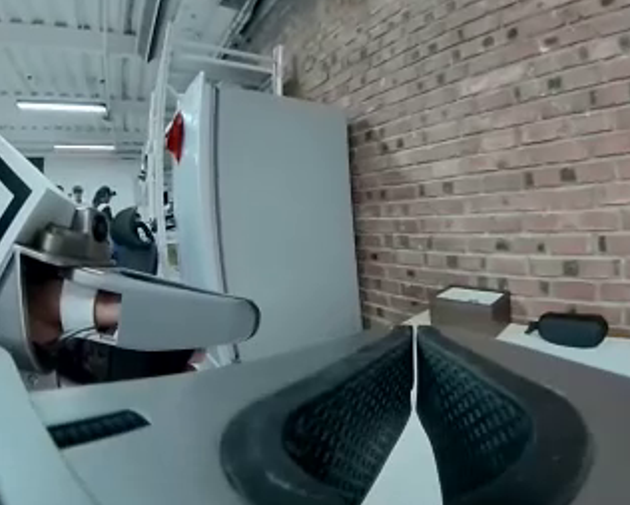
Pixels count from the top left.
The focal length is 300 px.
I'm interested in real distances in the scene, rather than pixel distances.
Could you work out the distance between the spot at (417, 0) and the spot at (573, 410)?
Answer: 117.6 cm
For this image, determine the depth of the spot at (521, 2).
Answer: 48.5 cm
Check whether the distance from the camera to the spot at (553, 192) is below 33 cm.
Answer: no
Could you estimate how far the spot at (282, 194) is from the camera?
Answer: 97.5 cm
In this picture, how far from the camera is the spot at (319, 142)?
Answer: 102.5 cm
If I'm looking through this camera, how far away is the spot at (417, 0)?
Answer: 76.4 cm
The spot at (559, 152) vs the spot at (573, 410), which is nearer the lens?
Answer: the spot at (573, 410)
Calculate the distance from the spot at (553, 192) to the spot at (282, 194).
Answer: 79.1 cm
